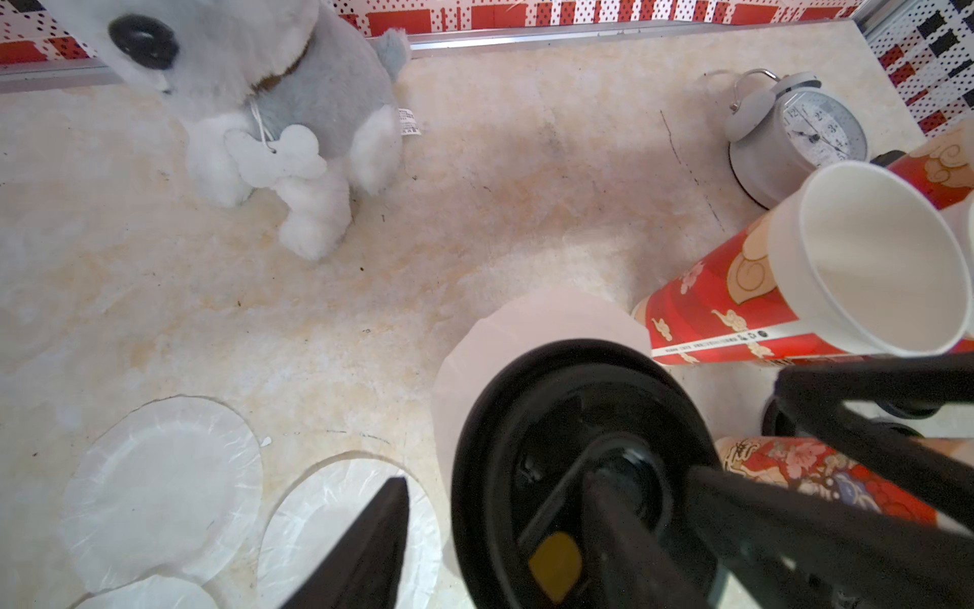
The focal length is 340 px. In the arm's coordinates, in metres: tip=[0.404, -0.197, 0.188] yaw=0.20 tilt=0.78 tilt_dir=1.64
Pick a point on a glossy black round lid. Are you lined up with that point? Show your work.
Glossy black round lid: at (506, 421)
Going straight down, the gripper lands at: (492, 494)
Error right in the picture ≈ 0.004 m
Error up in the picture ≈ 0.018 m
Picture right, in the arm's axes = (cos(yaw), sin(yaw)) = (cos(0.20), sin(0.20)) = (0.980, 0.199)
Picture up, in the arm's axes = (-sin(yaw), cos(yaw)) = (-0.199, 0.980)
Move = error right × picture right + error up × picture up = 0.004 × (0.980, 0.199) + 0.018 × (-0.199, 0.980) = (0.000, 0.018) m
Target = tip + move = (0.404, -0.197) + (0.000, 0.018) = (0.404, -0.179) m
Length of the move = √(0.000² + 0.018²) = 0.018 m
Lined up (within 0.02 m)? 0.018 < 0.02, so yes
